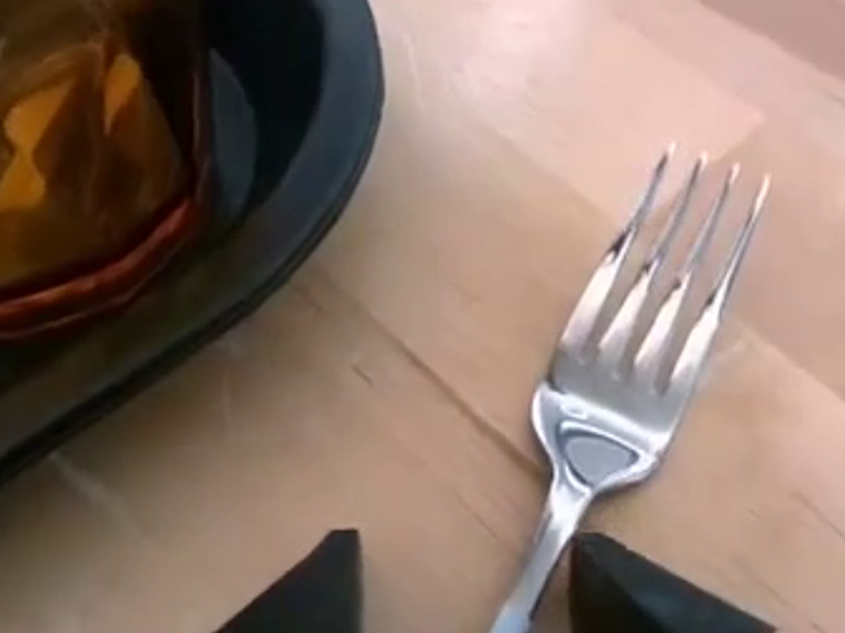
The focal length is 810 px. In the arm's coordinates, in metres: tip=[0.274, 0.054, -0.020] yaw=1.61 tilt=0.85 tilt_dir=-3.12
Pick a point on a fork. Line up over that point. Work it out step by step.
Fork: pixel (609, 470)
Going straight down, the gripper lands at: (474, 573)
Error right in the picture ≈ 0.021 m
Error up in the picture ≈ 0.016 m
Picture right, in the arm's axes = (cos(yaw), sin(yaw)) = (cos(1.61), sin(1.61)) = (-0.039, 0.999)
Picture up, in the arm's axes = (-sin(yaw), cos(yaw)) = (-0.999, -0.039)
Move = error right * picture right + error up * picture up = 0.021 * (-0.039, 0.999) + 0.016 * (-0.999, -0.039) = (-0.017, 0.020) m
New position = tip + move = (0.274, 0.054) + (-0.017, 0.020) = (0.257, 0.074) m
Distance to move = sqrt((-0.017)^2 + 0.020^2) = 0.026 m
Lined up before the move (within 0.02 m)? 0.026 >= 0.02, so no
